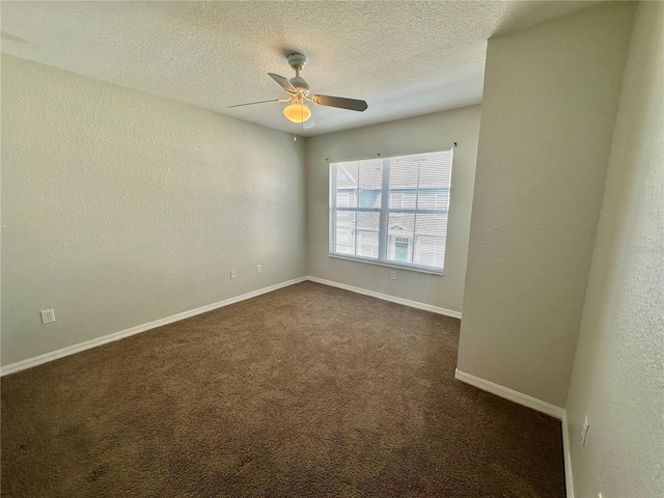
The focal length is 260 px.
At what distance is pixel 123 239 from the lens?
8.36 feet

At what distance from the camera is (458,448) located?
1.45m

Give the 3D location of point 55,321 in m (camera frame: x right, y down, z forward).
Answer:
(-2.39, 0.62, 2.25)

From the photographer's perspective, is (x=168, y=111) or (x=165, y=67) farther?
(x=168, y=111)

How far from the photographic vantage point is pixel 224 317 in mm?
3078

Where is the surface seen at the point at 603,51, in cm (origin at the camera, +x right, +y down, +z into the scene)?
(142, -104, 136)

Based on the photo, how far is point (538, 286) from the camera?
1.64 m

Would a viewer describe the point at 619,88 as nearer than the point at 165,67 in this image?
Yes

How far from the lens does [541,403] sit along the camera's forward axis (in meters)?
1.71

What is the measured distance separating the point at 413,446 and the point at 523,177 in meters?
1.72

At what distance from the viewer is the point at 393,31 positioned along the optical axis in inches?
63.6

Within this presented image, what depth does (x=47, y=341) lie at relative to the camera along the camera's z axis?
2217 millimetres

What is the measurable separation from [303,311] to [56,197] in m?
2.54

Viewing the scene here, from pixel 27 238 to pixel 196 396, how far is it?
1.86 m

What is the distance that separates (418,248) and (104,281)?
3454 mm

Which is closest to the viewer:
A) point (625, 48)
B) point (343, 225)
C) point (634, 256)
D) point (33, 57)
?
point (634, 256)

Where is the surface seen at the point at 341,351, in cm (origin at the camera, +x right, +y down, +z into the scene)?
(9, 95, 241)

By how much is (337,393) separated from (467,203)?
2.43 metres

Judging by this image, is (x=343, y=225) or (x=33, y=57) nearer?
(x=33, y=57)

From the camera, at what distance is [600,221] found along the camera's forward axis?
141cm

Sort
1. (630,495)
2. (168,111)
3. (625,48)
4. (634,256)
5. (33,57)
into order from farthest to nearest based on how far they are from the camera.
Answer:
(168,111) → (33,57) → (625,48) → (634,256) → (630,495)

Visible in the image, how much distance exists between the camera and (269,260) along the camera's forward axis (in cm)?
397

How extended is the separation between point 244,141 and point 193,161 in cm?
75
